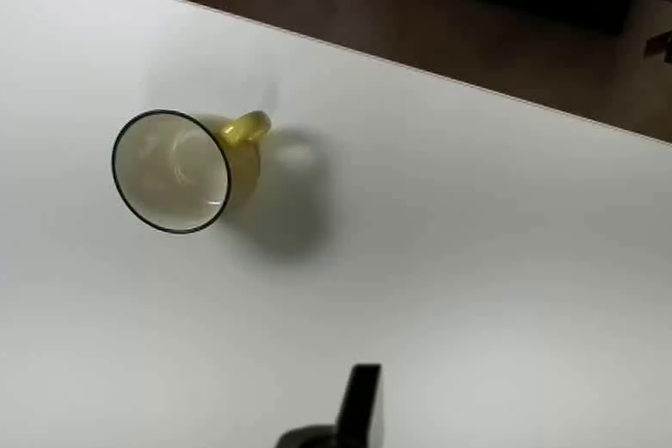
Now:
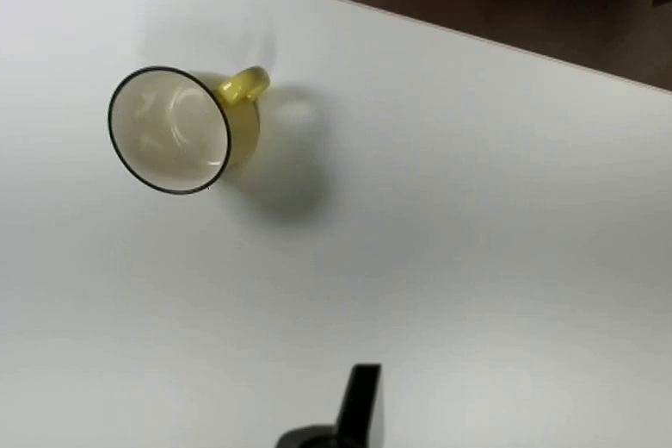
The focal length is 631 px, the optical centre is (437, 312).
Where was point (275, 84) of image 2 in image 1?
[276, 127]
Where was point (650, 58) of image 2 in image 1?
[642, 103]
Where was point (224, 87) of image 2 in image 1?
[225, 130]
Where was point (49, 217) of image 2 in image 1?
[51, 252]
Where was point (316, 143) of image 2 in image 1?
[314, 185]
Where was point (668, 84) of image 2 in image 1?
[660, 129]
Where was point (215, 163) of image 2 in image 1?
[215, 202]
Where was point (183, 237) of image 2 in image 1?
[182, 273]
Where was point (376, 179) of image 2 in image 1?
[372, 219]
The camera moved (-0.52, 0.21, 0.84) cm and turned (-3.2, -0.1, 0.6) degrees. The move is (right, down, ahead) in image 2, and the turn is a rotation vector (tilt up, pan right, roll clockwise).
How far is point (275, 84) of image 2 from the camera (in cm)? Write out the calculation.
Same point in image 1: (276, 127)
Lens distortion: small
Corrected for the turn = (276, 127) rotated by (3.2, 0.1, -0.6) degrees = (272, 90)
Shift in y = 90 − 84 = 6 px, too small to triangulate
Depth by eye ≈ 55.9 cm
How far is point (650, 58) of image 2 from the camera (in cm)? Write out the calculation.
Same point in image 1: (642, 103)
Lens distortion: small
Corrected for the turn = (642, 103) rotated by (3.2, 0.1, -0.6) degrees = (645, 61)
Shift in x = 645 − 650 = -5 px, too small to triangulate
Depth by eye ≈ 121.7 cm
